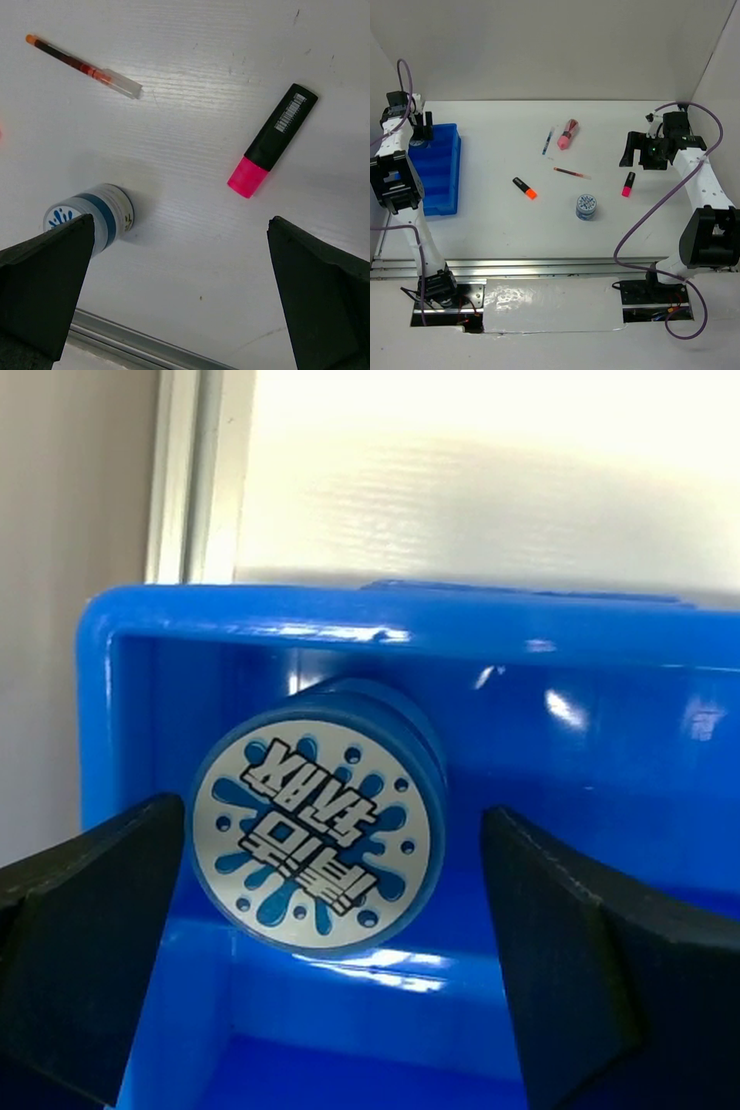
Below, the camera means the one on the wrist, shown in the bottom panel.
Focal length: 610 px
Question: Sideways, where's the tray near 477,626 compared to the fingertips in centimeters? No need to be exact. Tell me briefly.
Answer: That's 3cm to the right.

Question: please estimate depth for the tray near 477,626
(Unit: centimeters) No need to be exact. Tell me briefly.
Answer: I'd say 12cm.

